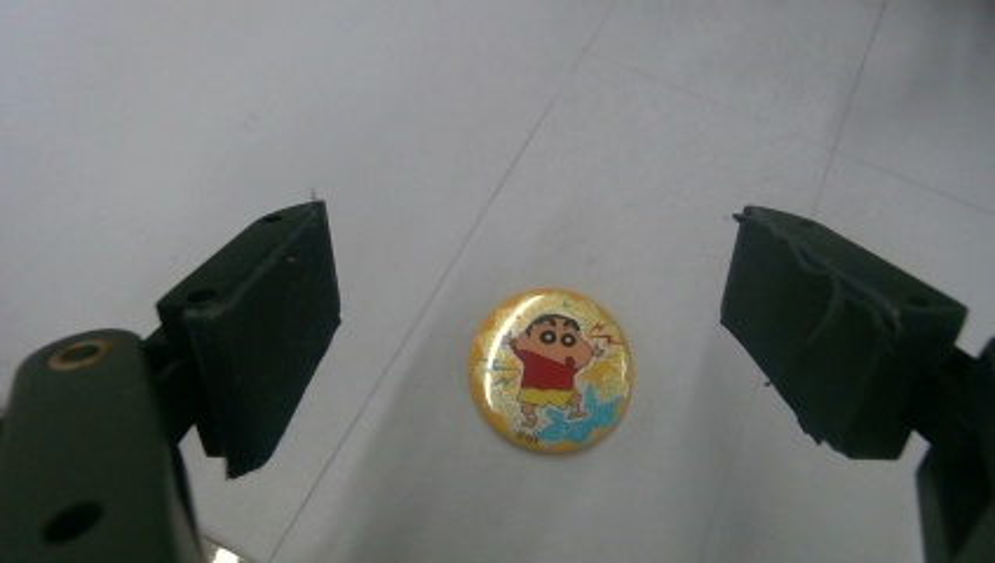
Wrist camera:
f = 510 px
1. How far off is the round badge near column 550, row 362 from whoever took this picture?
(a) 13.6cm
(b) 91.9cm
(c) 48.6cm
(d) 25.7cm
a
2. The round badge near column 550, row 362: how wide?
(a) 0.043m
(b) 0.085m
a
